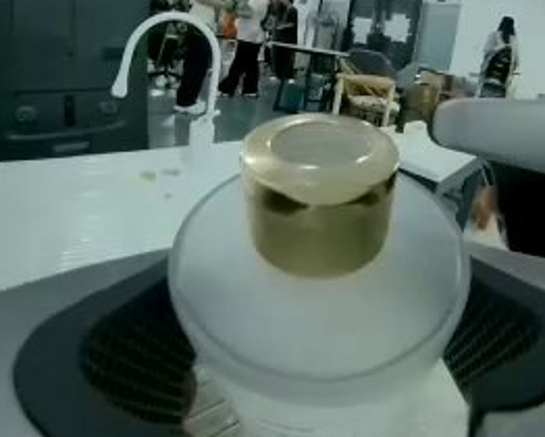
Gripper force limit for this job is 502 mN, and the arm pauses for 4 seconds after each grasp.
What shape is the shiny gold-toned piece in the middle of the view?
It is a short, rounded cylinder with a circular top.

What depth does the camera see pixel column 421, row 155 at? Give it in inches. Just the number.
41.4

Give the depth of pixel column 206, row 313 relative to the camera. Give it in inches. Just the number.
3.5

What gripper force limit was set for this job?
502 mN

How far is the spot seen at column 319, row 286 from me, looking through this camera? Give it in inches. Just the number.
3.4

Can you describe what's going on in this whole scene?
A frosted white object with a shiny gold-toned top fills the foreground, with dark, mesh-textured gripper parts on either side. Behind it are a white counter with a curved white faucet and a dark cabinet-like unit. Further back, several people are standing around a room with chairs, tables and boxes.

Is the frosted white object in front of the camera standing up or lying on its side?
It appears to be standing upright.

